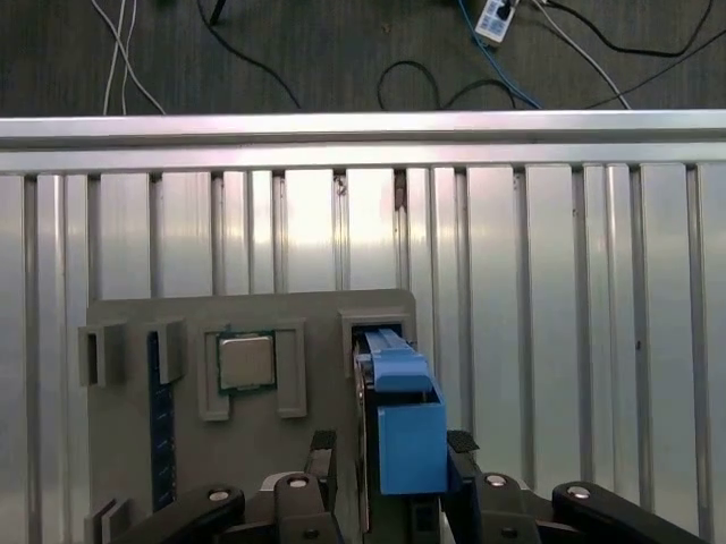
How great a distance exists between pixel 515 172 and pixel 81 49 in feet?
4.161

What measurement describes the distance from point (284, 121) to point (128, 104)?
3.449 feet

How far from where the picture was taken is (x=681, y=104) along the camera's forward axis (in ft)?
3.877

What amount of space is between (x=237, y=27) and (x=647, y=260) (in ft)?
3.807

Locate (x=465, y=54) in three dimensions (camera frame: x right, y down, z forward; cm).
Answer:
(27.2, -57.3, 115.3)

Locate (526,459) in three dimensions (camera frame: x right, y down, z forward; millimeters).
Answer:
(111, 121, 297)

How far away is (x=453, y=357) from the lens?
29.6 cm

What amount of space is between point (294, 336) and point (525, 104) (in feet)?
3.634

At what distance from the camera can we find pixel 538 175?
0.988ft

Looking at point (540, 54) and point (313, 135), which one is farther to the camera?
point (540, 54)

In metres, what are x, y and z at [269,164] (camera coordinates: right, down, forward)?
(-0.059, -0.073, 0.294)

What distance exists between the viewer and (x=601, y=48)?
1174 millimetres

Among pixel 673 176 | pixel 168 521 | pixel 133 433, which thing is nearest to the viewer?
pixel 168 521

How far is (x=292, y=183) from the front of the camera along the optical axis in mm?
295

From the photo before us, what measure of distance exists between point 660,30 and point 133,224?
1443 mm

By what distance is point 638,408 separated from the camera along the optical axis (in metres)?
0.302

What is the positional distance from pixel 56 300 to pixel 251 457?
161 mm

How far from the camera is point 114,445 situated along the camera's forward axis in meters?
0.279

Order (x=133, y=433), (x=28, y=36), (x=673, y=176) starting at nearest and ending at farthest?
1. (x=133, y=433)
2. (x=673, y=176)
3. (x=28, y=36)

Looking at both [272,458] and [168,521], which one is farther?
[272,458]

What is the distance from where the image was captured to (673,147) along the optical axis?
30.2 centimetres

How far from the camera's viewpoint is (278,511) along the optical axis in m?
0.099
